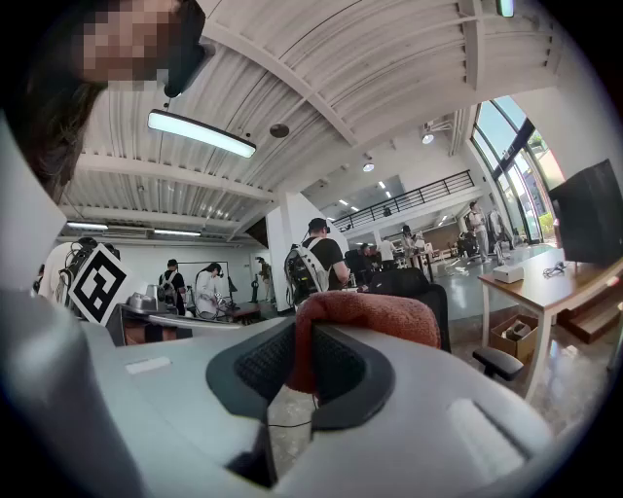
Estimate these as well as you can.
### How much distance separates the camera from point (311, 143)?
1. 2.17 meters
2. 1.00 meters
1

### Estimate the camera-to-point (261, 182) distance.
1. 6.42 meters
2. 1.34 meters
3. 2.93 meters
3

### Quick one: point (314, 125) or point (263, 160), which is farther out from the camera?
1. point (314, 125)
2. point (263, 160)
2

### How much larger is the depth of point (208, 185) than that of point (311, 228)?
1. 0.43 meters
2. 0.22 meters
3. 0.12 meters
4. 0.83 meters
4

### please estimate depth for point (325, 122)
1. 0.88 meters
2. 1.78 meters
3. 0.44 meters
2

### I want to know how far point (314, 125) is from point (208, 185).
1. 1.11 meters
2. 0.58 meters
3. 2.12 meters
3

